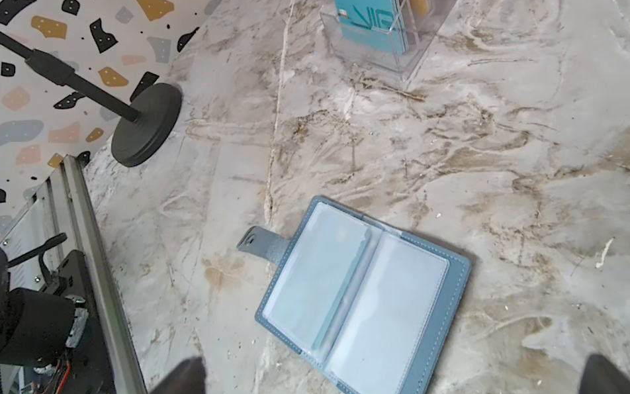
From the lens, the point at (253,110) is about 50.8 centimetres away.
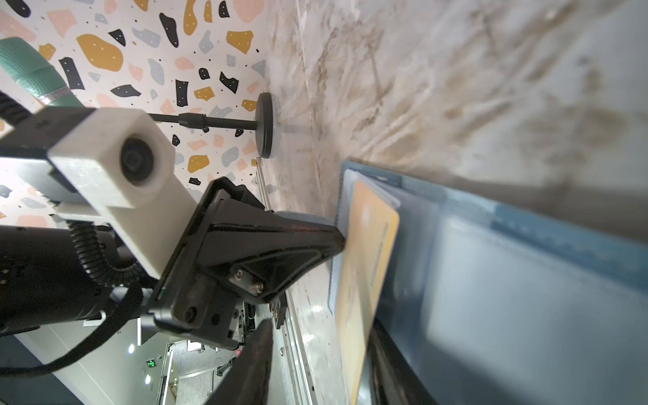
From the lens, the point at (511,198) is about 6.2 centimetres away.
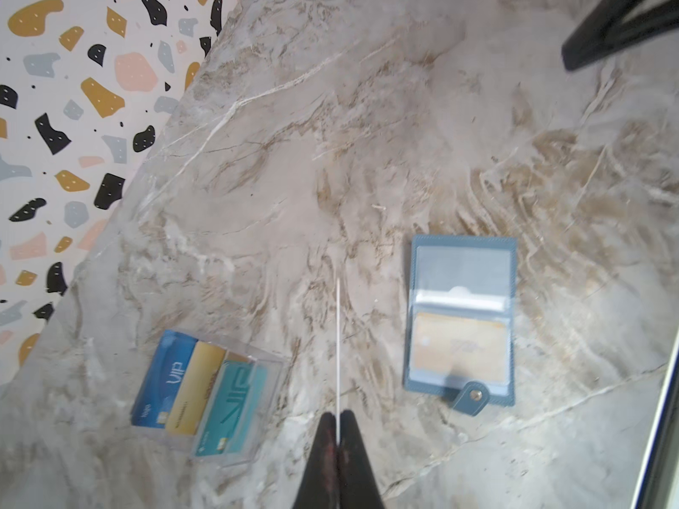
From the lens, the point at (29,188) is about 37.3 centimetres away.
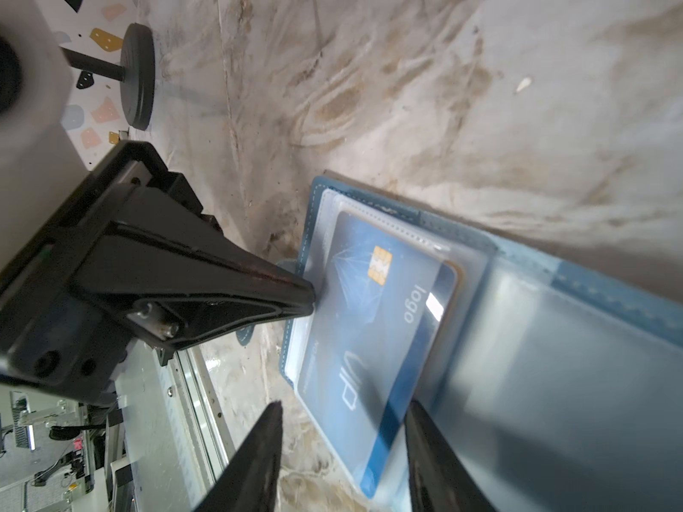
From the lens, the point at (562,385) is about 6.9 centimetres away.
